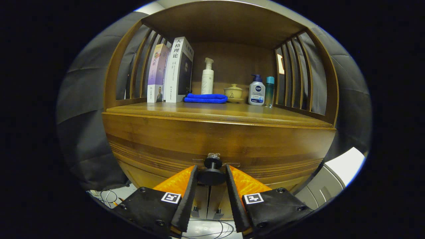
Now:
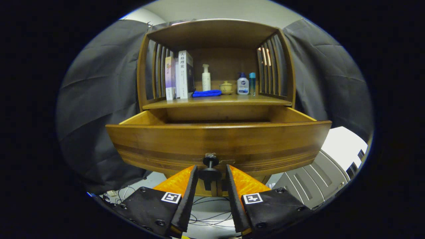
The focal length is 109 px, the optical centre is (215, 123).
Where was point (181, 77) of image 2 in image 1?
[170, 71]
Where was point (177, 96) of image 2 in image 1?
[163, 98]
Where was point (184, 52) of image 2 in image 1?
[182, 39]
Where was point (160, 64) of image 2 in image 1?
[148, 54]
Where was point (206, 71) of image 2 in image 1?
[208, 67]
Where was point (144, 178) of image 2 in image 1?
[127, 185]
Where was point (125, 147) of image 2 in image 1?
moved
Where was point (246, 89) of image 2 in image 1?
[261, 98]
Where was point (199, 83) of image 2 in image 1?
[197, 83]
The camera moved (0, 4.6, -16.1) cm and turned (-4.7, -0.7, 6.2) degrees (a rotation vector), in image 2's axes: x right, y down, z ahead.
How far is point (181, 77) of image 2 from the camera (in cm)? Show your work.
Same point in image 1: (170, 71)
Lens distortion: too large to triangulate
Depth ≈ 41.0 cm
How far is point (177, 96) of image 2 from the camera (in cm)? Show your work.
Same point in image 1: (163, 98)
Lens distortion: too large to triangulate
Depth ≈ 48.5 cm
